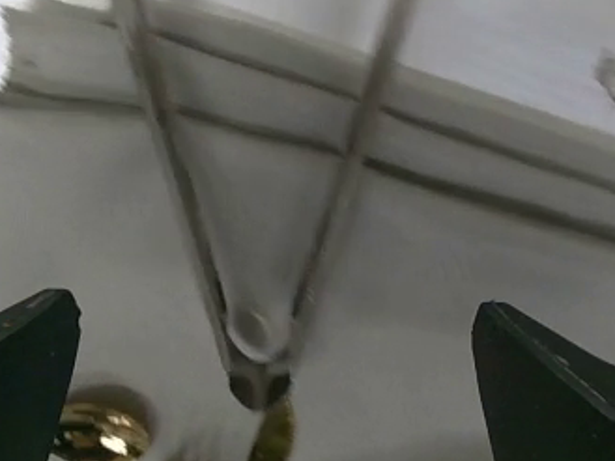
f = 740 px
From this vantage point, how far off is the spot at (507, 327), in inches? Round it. 5in
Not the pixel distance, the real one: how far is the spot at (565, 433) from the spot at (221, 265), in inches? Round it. 5in
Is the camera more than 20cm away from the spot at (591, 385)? no
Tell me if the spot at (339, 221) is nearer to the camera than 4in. no
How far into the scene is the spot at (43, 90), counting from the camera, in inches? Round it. 8in
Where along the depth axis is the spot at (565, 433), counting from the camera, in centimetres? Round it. 10cm
